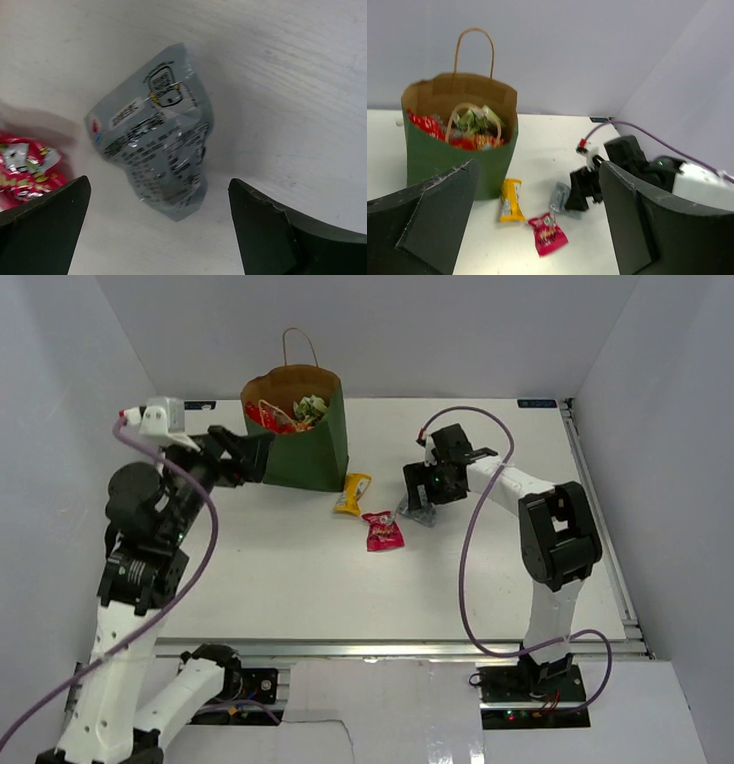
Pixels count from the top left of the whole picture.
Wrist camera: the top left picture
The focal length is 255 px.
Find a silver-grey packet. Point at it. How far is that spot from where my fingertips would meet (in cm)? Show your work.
Where the fingertips would meet: at (158, 184), depth ≈ 14.9 cm
Silver-grey packet: at (156, 142), depth ≈ 14.5 cm
Forward = object depth − fingertip depth = 14.5 − 14.9 = -0.4 cm
Right of the fingertips ≈ -0.1 cm
Down from the fingertips ≈ -2.4 cm
Total distance = √(forward² + right² + down²) = √((-0.4)² + (-0.1)² + (-2.4)²) = 2.4 cm
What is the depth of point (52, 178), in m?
0.189
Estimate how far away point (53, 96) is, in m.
0.175
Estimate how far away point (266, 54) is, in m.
0.140
